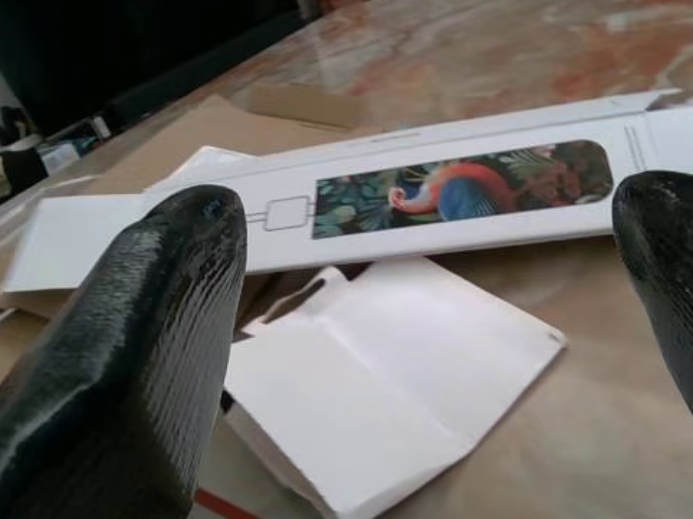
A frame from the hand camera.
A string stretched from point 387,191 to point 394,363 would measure 0.088 meters.
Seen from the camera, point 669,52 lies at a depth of 0.379 meters.
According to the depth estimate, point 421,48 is 0.636 meters from the camera.
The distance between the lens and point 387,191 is 0.262 meters.
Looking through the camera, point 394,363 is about 0.205 meters away.
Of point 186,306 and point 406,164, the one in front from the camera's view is point 186,306.
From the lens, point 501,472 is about 0.160 meters away.
